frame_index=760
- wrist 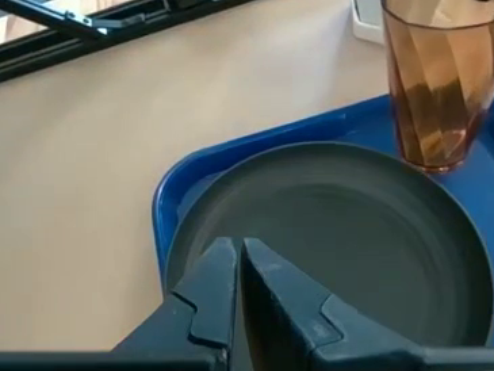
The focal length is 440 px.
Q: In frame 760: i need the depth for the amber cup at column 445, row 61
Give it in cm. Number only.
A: 31
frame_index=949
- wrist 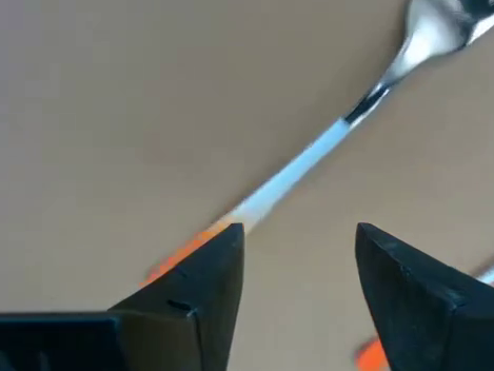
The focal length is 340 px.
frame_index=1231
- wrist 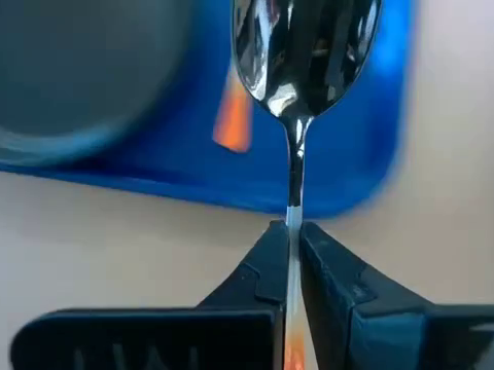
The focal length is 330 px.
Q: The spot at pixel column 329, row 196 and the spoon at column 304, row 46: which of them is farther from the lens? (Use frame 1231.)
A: spot at pixel column 329, row 196
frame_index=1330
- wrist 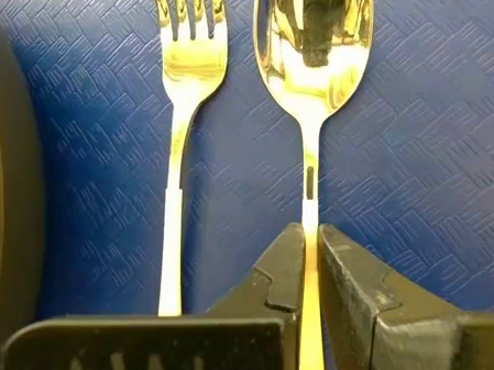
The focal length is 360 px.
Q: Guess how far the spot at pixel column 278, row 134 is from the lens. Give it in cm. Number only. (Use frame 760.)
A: 47
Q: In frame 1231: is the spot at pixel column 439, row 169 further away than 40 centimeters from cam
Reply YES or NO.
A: NO.
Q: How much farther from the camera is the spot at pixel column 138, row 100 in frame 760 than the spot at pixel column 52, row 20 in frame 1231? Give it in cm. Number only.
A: 28
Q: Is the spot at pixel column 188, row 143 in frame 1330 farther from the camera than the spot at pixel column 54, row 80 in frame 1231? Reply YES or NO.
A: NO.
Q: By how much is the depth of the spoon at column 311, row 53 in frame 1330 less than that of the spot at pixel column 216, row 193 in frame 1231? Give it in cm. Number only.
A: 15
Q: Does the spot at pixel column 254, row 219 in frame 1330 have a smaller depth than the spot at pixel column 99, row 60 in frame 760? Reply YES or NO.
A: YES.
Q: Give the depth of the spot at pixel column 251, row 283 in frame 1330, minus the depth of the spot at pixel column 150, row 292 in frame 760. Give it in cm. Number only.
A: -34
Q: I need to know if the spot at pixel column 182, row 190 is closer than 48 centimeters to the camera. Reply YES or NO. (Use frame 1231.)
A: YES.
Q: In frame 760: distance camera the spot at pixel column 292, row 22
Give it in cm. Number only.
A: 61
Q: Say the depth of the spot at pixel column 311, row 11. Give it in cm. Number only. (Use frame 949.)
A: 10
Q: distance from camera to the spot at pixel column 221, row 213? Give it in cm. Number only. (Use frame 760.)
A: 42
